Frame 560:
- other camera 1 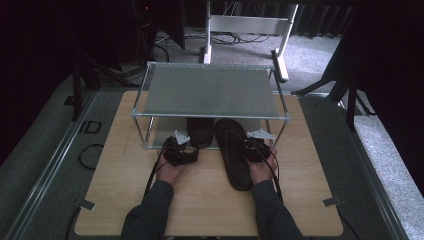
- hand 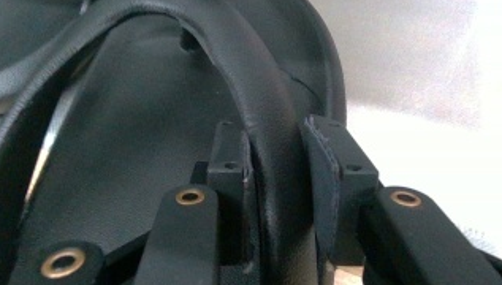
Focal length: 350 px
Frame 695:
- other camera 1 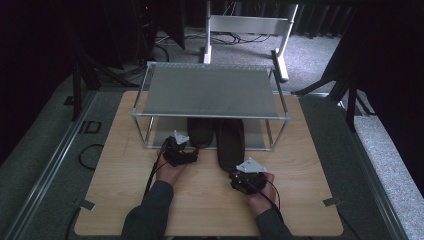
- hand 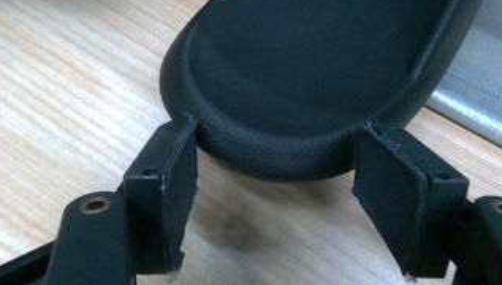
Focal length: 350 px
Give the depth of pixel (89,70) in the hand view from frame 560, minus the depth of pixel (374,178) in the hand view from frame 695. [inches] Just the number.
3
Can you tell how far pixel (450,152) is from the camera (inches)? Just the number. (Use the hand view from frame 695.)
6
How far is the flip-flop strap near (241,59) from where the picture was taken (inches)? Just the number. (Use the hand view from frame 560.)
4
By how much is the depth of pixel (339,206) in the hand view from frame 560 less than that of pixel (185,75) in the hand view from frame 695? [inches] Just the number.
1
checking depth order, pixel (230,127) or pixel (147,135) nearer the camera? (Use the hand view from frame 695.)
pixel (230,127)
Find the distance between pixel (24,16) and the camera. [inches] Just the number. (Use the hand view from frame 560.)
7
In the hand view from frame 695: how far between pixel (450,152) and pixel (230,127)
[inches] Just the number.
5
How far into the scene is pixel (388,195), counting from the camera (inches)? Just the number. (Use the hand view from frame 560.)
3
